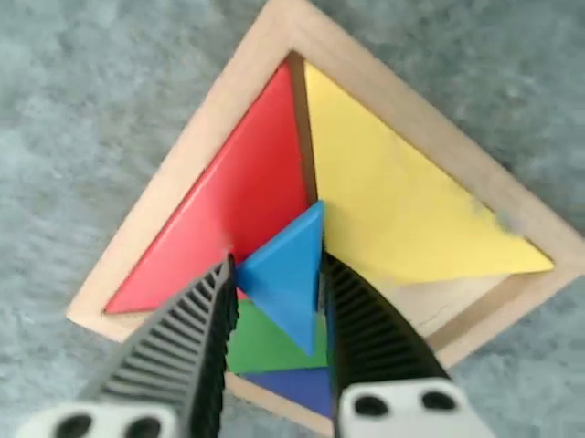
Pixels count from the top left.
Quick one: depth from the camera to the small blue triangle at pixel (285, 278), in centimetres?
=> 11.9
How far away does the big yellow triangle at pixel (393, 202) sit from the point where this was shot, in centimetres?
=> 11.8
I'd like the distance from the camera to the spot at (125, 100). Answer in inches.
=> 4.4
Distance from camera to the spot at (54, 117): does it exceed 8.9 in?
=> No.
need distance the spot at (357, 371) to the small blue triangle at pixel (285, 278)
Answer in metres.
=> 0.041
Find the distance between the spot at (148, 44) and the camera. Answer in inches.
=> 4.1
